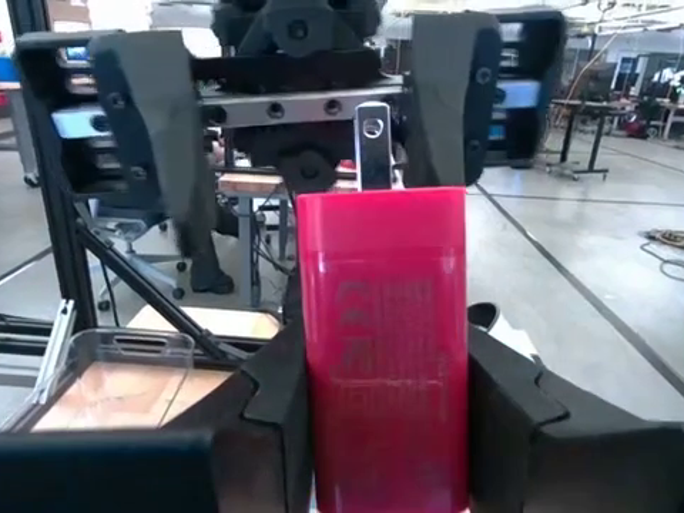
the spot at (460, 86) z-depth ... 5.5 in.
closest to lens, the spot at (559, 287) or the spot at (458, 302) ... The spot at (458, 302).
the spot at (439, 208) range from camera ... 2.9 in.
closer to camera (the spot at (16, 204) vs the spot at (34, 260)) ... The spot at (34, 260).
